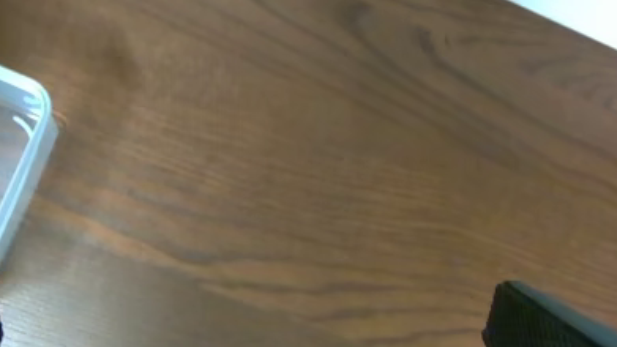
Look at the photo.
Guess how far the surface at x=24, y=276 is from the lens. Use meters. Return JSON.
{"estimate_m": 0.377}
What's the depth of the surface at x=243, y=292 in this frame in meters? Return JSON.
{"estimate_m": 0.424}
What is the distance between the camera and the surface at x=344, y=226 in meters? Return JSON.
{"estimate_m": 0.454}
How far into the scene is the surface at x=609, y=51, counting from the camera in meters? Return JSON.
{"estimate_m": 0.547}
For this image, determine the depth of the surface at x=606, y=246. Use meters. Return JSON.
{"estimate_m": 0.524}
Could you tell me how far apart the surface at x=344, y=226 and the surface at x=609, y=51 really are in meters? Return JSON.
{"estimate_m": 0.332}
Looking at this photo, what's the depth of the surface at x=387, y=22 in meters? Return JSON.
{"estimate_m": 0.483}
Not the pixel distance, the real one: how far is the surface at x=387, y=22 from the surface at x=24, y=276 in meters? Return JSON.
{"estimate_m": 0.382}
